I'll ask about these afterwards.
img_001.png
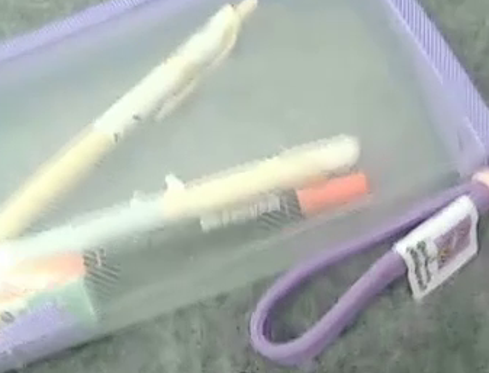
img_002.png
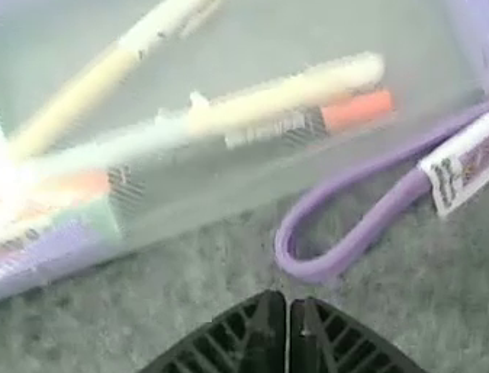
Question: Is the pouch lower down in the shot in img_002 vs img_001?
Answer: no

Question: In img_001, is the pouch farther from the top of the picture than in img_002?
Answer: yes

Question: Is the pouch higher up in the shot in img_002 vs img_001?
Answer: yes

